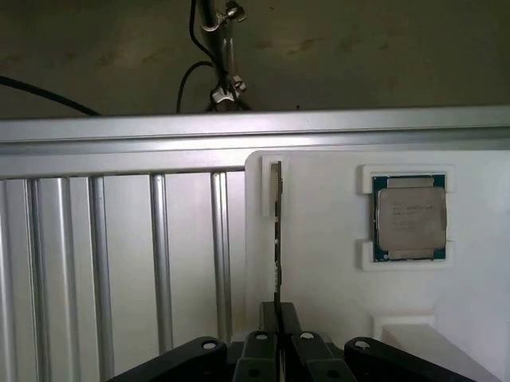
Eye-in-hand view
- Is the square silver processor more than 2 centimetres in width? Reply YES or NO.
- YES.
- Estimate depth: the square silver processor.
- Roughly 18.5 centimetres.
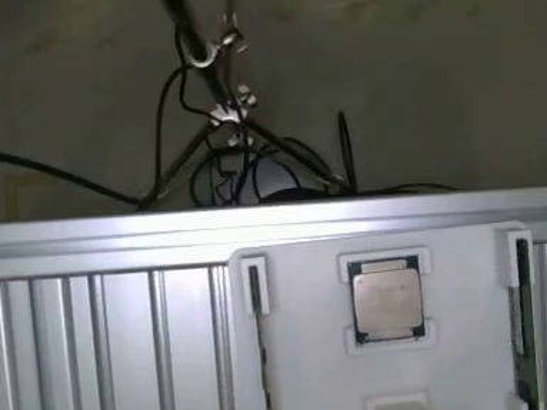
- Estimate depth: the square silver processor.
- Roughly 35.0 centimetres.
